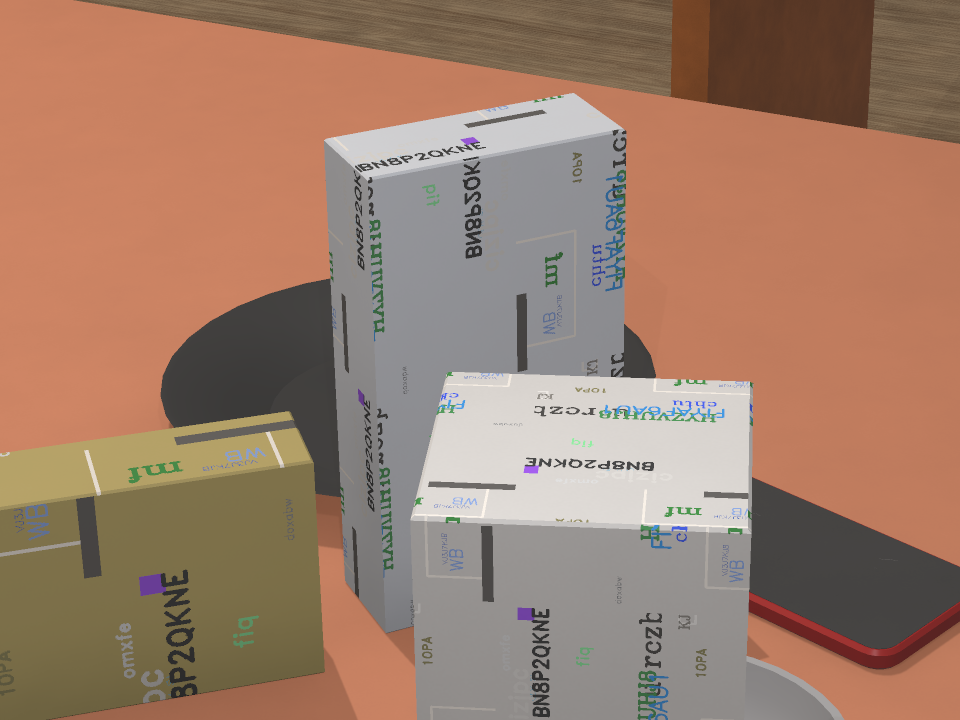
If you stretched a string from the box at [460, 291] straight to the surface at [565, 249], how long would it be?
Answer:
40 millimetres
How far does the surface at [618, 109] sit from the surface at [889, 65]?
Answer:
2072 millimetres
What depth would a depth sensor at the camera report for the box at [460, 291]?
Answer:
847 millimetres
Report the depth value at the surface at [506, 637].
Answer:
553 millimetres
